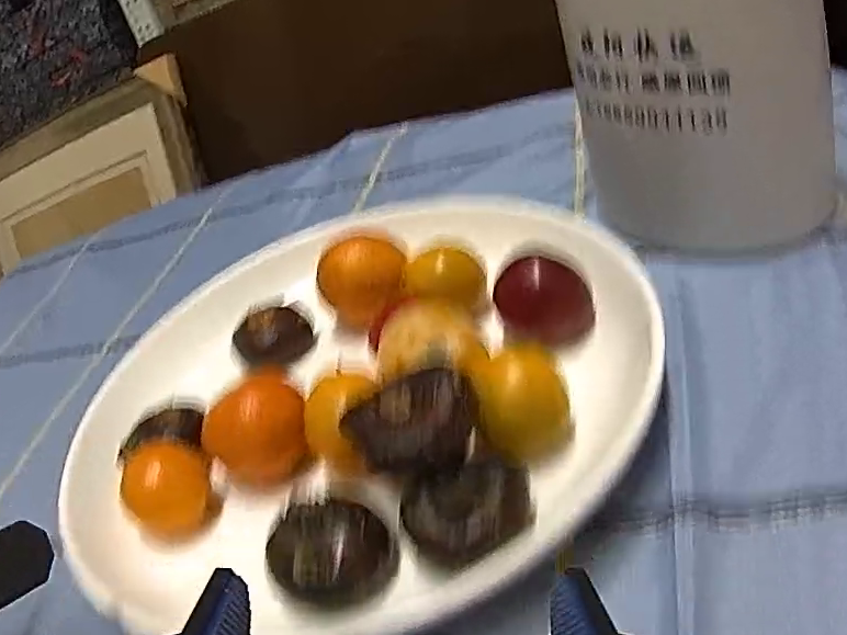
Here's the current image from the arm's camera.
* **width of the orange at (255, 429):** 41 mm.
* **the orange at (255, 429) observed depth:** 248 mm.
